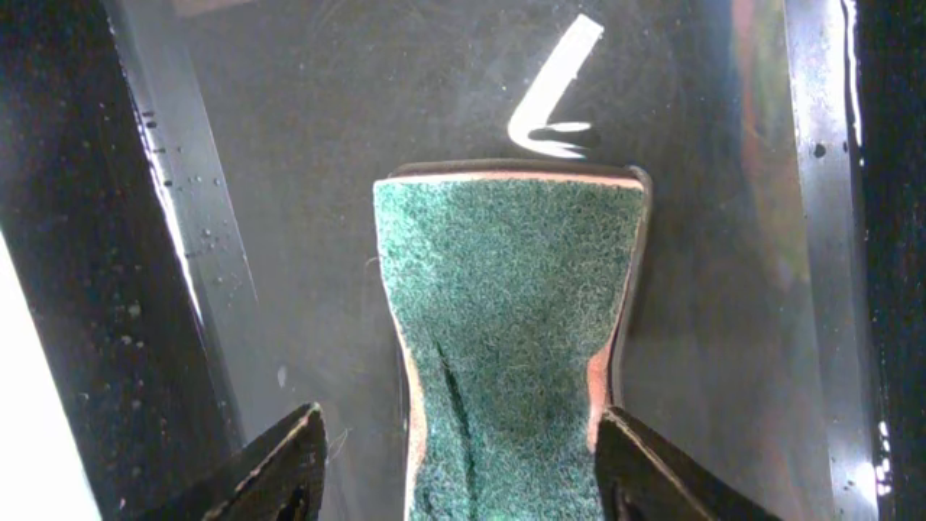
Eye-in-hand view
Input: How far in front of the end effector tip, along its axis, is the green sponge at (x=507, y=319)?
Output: 1.1 centimetres
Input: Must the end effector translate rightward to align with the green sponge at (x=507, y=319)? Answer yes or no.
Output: yes
